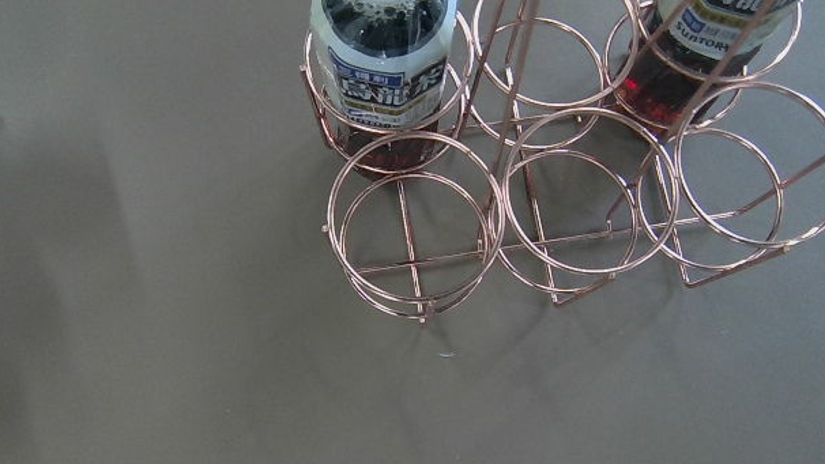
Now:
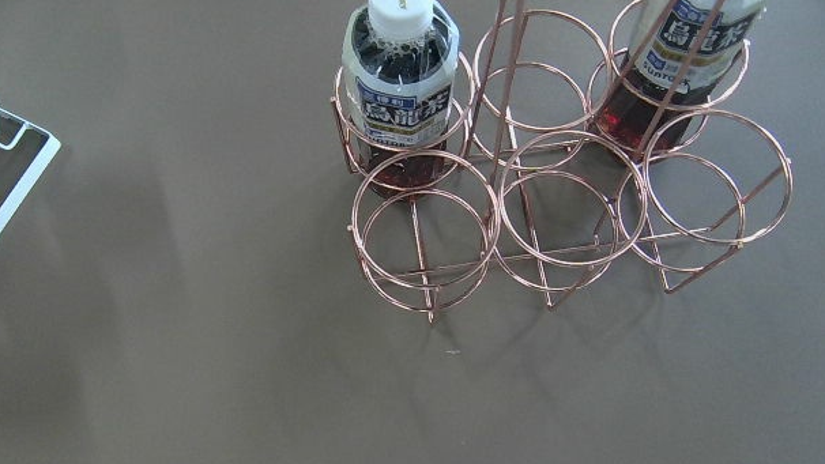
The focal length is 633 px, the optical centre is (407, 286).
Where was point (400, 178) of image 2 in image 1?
[386, 158]
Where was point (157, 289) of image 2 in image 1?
[108, 284]
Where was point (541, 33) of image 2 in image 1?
out of view
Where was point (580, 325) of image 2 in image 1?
[589, 324]
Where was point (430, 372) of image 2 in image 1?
[421, 378]
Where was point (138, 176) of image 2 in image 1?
[82, 151]
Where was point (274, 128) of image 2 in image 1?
[239, 94]
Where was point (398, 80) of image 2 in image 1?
[381, 53]
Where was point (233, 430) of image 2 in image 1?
[199, 445]
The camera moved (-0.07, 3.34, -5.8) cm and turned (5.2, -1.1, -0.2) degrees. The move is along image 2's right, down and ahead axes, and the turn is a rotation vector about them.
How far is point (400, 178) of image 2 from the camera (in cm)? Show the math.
Same point in image 1: (386, 158)
Lens distortion: small
With the camera's turn undone = (386, 158) rotated by (-5.2, 1.1, 0.2) degrees = (399, 217)
Shift in y = 217 − 178 = 39 px
Pixels from centre = 217 − 286 = -69 px
Depth = (focal length × move down − pixels from centre × move ahead) ÷ shift = (633 × 3.34 − (-69) × (-5.8)) ÷ 39 = (2114.22 − 400.2) ÷ 39 = 1714.02 ÷ 39 = 43.9 cm
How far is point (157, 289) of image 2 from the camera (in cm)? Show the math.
Same point in image 1: (108, 284)
Lens distortion: small
With the camera's turn undone = (108, 284) rotated by (-5.2, 1.1, 0.2) degrees = (122, 340)
Shift in y = 340 − 289 = 51 px
Pixels from centre = 340 − 286 = 54 px
Depth = (focal length × move down − pixels from centre × move ahead) ÷ shift = (633 × 3.34 − 54 × (-5.8)) ÷ 51 = (2114.22 − (-313.2)) ÷ 51 = 2427.42 ÷ 51 = 47.6 cm
